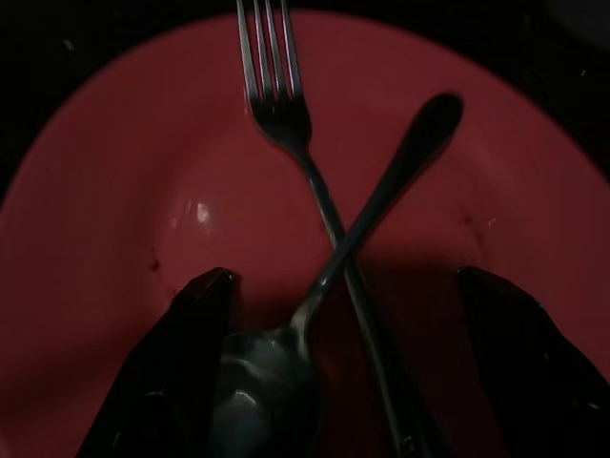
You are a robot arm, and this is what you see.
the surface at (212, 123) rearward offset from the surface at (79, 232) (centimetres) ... 3.1
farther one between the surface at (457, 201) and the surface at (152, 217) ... surface at (457, 201)
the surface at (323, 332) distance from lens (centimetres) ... 10.6
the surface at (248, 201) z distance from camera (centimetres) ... 12.9
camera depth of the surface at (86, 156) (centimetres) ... 11.5
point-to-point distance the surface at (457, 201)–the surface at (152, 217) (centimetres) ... 11.0
